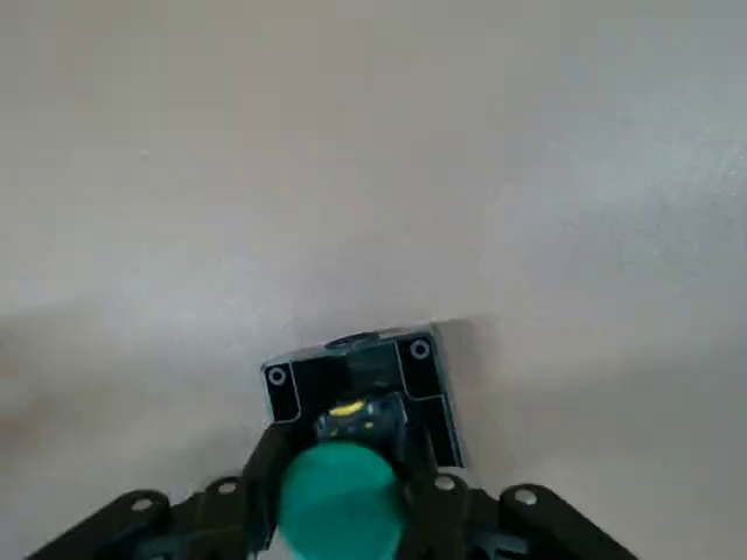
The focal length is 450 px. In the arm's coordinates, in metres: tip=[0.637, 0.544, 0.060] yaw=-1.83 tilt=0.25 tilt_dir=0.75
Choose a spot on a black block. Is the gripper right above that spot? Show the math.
Black block: at (434, 410)
Where the gripper would land: (350, 440)
Gap right in the image: about 0.027 m
Gap up in the image: about 0.007 m
Image right, in the arm's axes = (cos(yaw), sin(yaw)) = (cos(-1.83), sin(-1.83)) = (-0.256, -0.967)
Image up, in the arm's axes = (-sin(yaw), cos(yaw)) = (0.967, -0.256)
Move = gap right * image right + gap up * image up = 0.027 * (-0.256, -0.967) + 0.007 * (0.967, -0.256) = (0.000, -0.028) m
Target = tip + move = (0.637, 0.544) + (0.000, -0.028) = (0.637, 0.516) m
Length of the move = sqrt(0.000^2 + (-0.028)^2) = 0.028 m
Lined up (within 0.02 m)? 0.028 >= 0.02, so no
